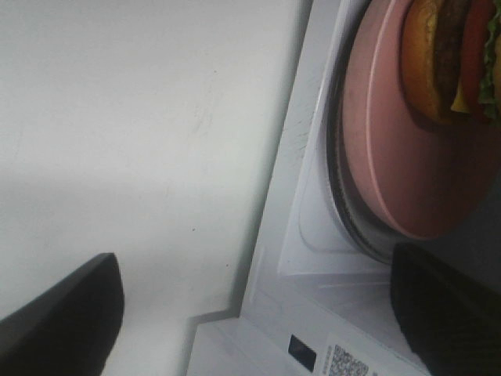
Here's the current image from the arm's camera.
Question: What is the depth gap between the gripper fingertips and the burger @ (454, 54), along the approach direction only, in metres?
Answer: 0.148

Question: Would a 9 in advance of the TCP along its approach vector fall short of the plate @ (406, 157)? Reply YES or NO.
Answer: NO

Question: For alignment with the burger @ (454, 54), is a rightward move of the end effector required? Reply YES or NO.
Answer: YES

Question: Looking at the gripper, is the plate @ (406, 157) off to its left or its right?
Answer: right

